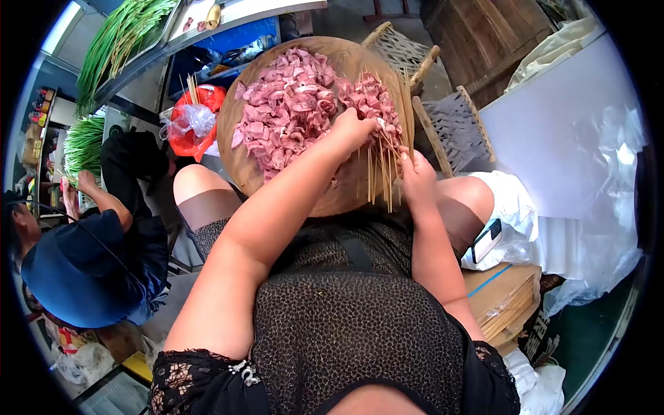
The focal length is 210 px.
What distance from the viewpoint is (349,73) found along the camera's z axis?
1.479 ft

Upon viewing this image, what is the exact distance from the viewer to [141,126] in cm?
83.2

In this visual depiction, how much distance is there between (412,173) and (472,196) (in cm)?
13.7

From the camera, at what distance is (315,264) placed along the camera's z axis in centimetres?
32.3

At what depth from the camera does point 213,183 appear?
1.262ft

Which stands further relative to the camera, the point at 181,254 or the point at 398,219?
the point at 181,254

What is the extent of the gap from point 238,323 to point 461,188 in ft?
1.409

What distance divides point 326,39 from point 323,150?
1.253 ft

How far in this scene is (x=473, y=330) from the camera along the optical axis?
22.9cm

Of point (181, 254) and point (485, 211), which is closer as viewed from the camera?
point (485, 211)

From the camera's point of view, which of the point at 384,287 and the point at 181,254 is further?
the point at 181,254

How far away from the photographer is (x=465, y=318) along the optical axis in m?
0.259

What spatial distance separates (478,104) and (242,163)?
939mm

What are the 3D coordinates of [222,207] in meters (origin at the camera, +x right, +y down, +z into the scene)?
(-0.211, 0.014, 0.386)

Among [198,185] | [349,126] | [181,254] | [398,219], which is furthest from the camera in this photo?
[181,254]

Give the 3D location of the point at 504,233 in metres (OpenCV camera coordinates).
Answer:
(0.629, 0.119, 0.561)

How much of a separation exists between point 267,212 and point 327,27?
41.06 inches

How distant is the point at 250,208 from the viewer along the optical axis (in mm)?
257

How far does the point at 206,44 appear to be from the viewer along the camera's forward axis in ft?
2.240

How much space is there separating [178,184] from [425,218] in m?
0.481

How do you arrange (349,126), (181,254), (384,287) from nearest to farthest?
(384,287), (349,126), (181,254)

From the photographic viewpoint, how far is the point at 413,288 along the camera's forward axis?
23.7 cm

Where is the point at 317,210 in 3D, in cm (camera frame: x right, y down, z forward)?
(-2.5, 2.0, 44.6)
